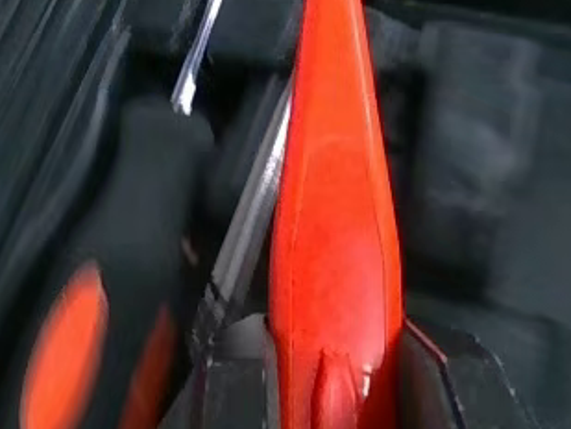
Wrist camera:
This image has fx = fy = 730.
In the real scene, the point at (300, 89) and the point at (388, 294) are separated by 33 millimetres, point to point.
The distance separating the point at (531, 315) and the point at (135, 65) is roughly 85 millimetres.
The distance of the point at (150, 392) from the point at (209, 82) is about 63 millimetres.
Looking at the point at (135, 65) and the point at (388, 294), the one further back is the point at (135, 65).
